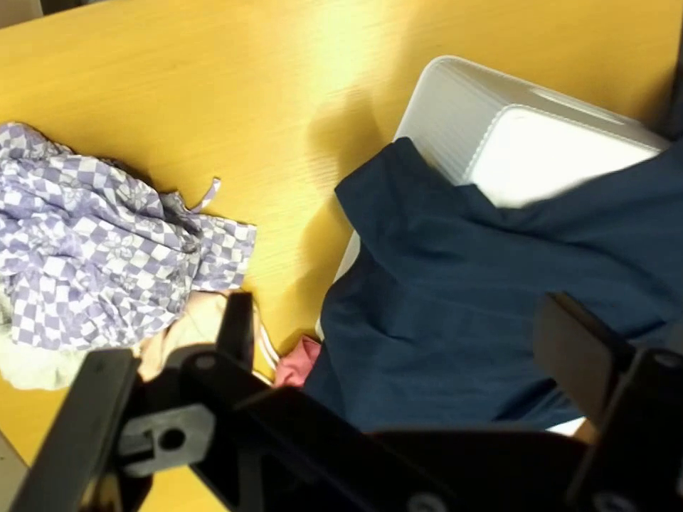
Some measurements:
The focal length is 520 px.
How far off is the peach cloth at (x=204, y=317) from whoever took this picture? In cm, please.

That's 60.7 cm.

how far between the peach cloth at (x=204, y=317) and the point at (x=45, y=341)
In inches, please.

6.6 in

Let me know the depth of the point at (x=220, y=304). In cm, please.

It's 60.8 cm away.

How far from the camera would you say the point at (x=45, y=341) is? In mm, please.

Roughly 510 mm.

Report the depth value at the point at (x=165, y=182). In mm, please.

Close to 553 mm.

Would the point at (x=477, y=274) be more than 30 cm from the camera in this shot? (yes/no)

yes

